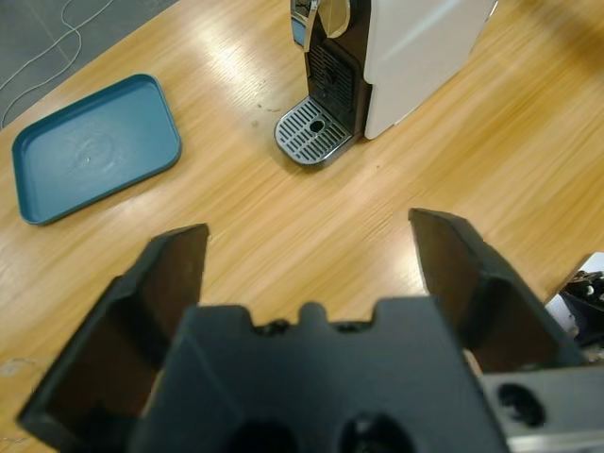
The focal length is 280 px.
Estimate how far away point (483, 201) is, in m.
0.337
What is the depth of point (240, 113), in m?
0.395
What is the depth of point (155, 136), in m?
0.395
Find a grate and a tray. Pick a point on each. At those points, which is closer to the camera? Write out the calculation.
Grate: at (309, 134), depth ≈ 35.2 cm
Tray: at (109, 141), depth ≈ 39.9 cm
Comparison: 35.2 < 39.9
Answer: grate
